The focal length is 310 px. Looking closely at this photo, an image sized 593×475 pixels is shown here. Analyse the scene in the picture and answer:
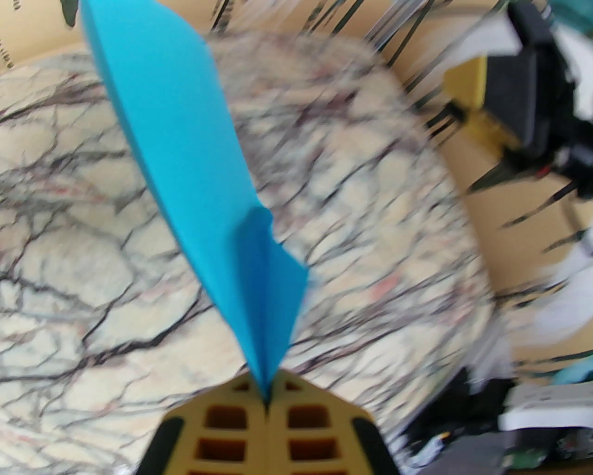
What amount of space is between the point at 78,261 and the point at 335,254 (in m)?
0.313

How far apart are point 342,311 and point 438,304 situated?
0.208m

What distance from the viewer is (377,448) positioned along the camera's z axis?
0.157 feet

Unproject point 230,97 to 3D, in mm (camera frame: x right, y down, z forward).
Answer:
(-54, -188, 413)

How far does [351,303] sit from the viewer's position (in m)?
0.387

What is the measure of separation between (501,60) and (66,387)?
17.52 inches

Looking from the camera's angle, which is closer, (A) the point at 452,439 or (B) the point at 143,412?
(B) the point at 143,412

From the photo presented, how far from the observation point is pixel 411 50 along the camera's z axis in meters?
0.577

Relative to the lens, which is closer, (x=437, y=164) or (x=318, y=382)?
(x=318, y=382)

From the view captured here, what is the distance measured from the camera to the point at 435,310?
1.460 feet

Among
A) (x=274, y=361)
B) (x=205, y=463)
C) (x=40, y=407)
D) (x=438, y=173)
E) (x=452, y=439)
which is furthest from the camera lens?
(x=438, y=173)

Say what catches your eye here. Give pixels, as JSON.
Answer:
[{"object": "paper", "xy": [199, 185]}]

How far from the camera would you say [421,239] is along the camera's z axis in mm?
476

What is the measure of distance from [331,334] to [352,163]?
25.7 cm

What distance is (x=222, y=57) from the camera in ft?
1.422

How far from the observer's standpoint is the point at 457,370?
1.422ft

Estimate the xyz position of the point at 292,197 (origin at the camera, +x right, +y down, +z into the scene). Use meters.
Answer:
(0.031, -0.041, 0.400)

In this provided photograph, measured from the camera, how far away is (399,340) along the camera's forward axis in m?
0.400
